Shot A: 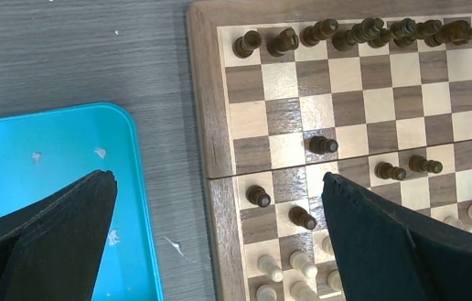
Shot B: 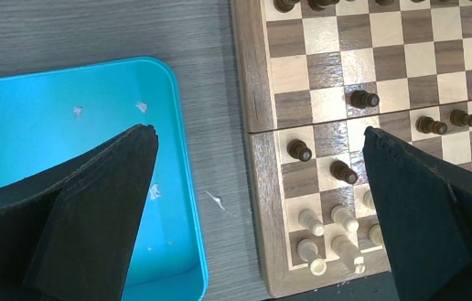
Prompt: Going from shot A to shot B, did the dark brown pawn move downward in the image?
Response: no

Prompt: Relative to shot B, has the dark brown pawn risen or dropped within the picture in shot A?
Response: dropped

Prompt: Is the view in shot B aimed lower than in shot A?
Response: yes

